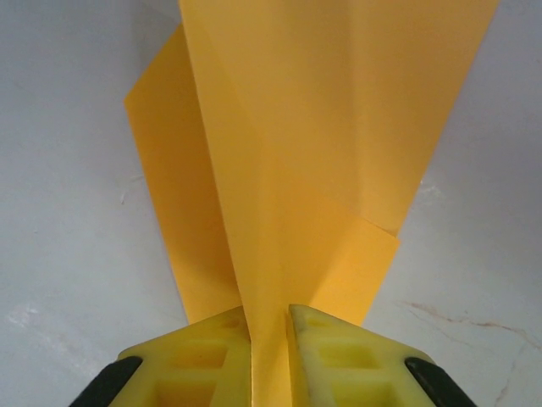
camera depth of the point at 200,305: 10.0 cm
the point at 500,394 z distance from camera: 10.0 cm
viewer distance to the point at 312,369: 6.0 cm
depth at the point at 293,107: 11.3 cm
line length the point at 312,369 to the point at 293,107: 8.2 cm
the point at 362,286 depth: 10.3 cm
